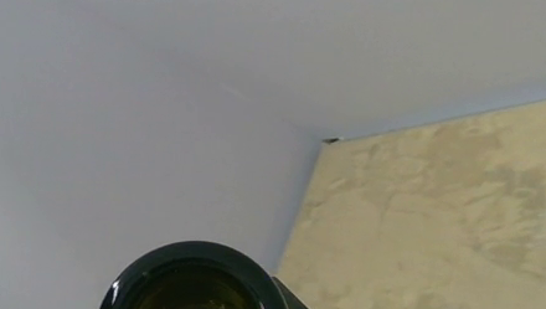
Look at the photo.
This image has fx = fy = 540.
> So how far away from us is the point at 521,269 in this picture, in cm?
about 50.4 cm
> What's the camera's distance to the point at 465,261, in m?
about 0.564 m
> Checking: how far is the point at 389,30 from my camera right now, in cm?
about 58.6 cm
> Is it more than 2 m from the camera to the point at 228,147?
no
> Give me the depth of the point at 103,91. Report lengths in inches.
about 32.1 in
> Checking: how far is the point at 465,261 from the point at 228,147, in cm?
about 44.7 cm
